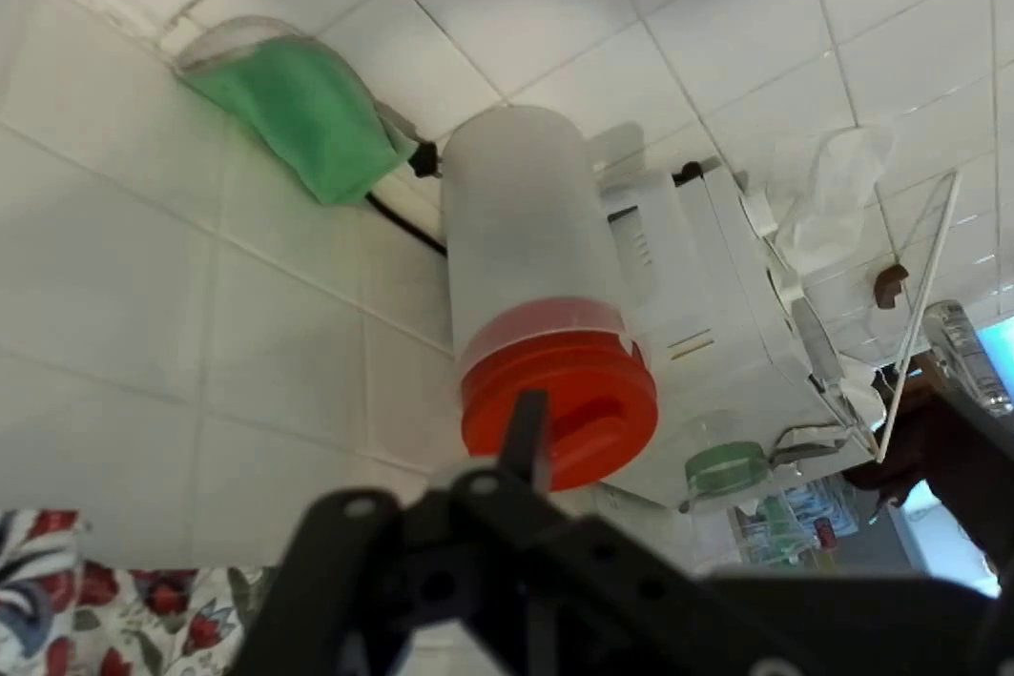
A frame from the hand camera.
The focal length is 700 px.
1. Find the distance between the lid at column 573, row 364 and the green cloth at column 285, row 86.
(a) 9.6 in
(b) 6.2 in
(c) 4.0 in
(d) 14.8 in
a
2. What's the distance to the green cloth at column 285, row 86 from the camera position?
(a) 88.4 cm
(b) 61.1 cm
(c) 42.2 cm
c
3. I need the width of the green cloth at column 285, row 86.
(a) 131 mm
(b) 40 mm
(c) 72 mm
c
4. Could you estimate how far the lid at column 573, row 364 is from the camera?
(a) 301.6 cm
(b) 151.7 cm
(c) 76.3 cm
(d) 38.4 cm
d
